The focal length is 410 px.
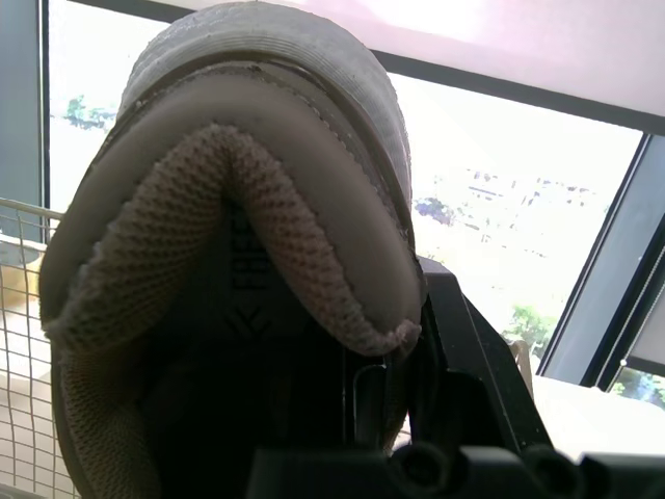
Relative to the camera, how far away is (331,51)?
75 millimetres

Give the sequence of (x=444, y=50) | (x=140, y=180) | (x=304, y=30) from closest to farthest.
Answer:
(x=140, y=180), (x=304, y=30), (x=444, y=50)

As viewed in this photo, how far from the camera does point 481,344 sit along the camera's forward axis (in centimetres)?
6.5

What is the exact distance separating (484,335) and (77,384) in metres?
0.075

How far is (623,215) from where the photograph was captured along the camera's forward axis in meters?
0.831

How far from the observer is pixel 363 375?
62mm

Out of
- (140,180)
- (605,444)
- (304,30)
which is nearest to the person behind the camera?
(140,180)

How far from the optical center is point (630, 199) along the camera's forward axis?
820 millimetres

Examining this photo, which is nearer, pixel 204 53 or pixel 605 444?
pixel 204 53

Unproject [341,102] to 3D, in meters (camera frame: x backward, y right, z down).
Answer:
(-0.072, 0.002, -0.026)

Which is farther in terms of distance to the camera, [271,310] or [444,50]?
[444,50]

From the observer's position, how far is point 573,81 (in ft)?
2.181

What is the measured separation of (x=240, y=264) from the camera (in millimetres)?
72

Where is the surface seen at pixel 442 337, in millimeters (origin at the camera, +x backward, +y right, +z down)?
(-66, 18, 14)

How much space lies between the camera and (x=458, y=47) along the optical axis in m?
0.679

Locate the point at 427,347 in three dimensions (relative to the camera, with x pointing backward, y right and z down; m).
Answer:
(-0.067, 0.016, 0.016)

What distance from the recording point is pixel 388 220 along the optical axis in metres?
0.062

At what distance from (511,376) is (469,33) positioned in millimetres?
735

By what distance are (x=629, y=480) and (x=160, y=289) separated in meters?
0.066

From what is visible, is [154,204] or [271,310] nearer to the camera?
[154,204]

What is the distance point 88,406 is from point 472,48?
29.81 inches

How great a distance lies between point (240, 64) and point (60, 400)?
7.5 cm

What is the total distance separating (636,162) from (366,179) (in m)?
0.960
